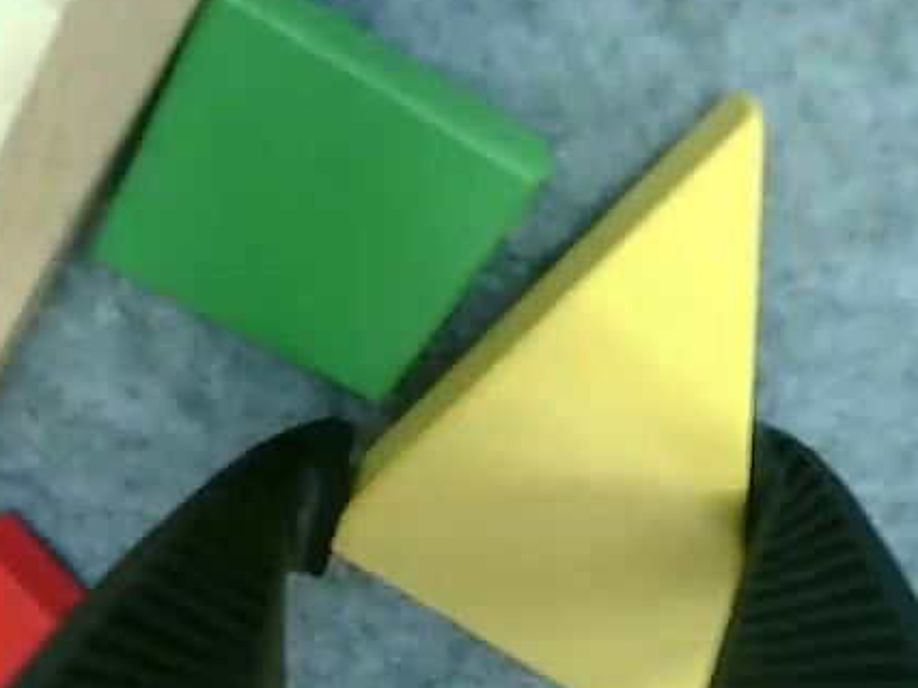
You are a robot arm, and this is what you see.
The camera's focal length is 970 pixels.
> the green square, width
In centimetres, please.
It's about 3.4cm across.
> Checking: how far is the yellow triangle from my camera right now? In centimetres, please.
I'd estimate 9.9cm.
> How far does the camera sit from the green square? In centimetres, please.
About 9.3cm.
